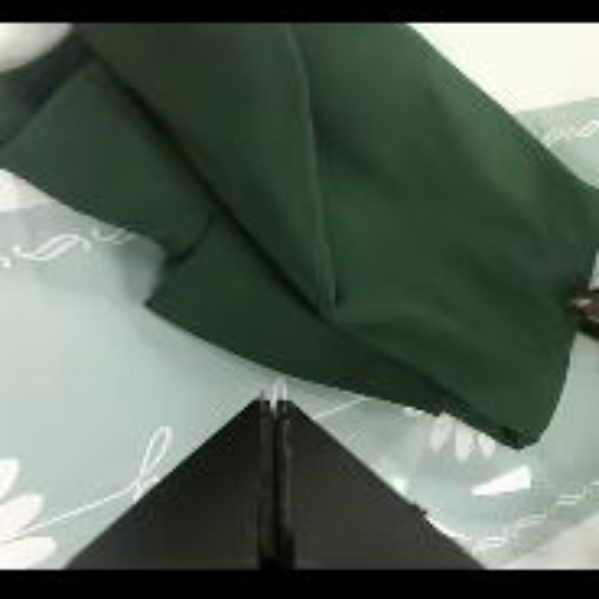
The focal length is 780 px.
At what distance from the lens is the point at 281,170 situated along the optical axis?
0.342m

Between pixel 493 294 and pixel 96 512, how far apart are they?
23.0cm

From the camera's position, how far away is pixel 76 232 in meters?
0.335

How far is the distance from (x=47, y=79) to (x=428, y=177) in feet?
0.626

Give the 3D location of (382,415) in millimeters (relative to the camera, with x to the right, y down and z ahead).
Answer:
(44, 62, 416)

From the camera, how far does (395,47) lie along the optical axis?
0.391 meters

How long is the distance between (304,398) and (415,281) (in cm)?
8.1

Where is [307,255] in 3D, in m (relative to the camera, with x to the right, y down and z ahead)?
(0.004, -0.019, 0.347)

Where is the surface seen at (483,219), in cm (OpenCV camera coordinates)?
(9.8, -4.2, 41.8)

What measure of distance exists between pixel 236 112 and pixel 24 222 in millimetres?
100

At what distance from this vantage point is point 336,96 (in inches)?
14.70

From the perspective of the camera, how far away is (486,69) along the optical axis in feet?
1.479

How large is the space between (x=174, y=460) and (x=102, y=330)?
69 mm

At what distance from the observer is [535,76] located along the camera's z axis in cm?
47.0

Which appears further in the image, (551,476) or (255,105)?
(551,476)

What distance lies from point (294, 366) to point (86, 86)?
158 mm

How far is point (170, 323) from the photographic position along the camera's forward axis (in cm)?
35.7

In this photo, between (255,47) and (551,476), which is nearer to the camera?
(255,47)

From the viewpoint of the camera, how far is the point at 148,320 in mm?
351

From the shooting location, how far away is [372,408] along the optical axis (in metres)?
0.413
